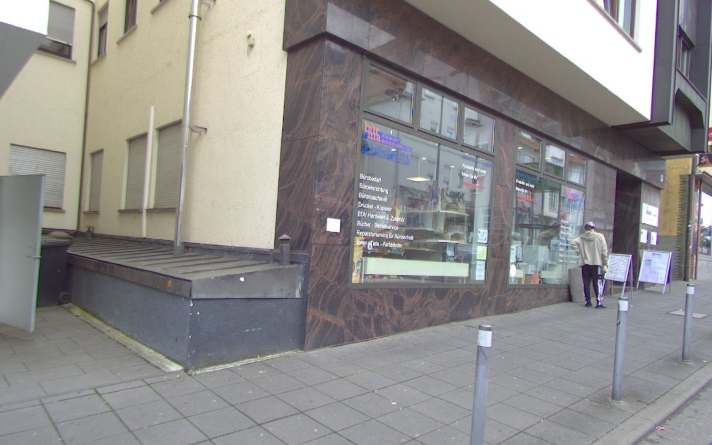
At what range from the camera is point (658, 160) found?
1434 centimetres

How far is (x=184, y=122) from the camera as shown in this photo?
716cm

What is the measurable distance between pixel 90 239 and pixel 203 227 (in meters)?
5.66

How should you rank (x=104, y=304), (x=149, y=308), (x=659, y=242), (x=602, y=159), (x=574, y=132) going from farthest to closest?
1. (x=659, y=242)
2. (x=602, y=159)
3. (x=574, y=132)
4. (x=104, y=304)
5. (x=149, y=308)

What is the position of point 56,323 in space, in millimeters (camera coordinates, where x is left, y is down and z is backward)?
(4068, 1308, -6056)

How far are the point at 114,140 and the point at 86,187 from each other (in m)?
2.40

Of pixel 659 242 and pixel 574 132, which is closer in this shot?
pixel 574 132

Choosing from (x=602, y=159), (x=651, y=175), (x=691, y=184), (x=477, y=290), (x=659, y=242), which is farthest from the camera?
(x=691, y=184)

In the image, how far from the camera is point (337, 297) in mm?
5687

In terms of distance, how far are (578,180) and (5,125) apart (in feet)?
46.2

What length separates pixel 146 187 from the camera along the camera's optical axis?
905 cm

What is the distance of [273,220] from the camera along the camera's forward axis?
6.01 meters

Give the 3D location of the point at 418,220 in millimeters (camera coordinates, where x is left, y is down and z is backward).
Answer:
(-1150, -29, -9086)

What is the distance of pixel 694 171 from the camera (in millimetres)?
17264

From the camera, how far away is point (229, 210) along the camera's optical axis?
678 centimetres

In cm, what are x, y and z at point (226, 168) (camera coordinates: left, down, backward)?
(196, -78, -695)

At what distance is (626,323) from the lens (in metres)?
8.23

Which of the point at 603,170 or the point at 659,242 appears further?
the point at 659,242

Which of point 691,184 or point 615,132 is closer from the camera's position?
point 615,132

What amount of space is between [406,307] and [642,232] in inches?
399

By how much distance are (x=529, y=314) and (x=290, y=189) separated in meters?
5.06

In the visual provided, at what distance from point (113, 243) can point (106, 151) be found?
2.64 metres

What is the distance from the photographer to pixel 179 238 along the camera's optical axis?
7.13 metres
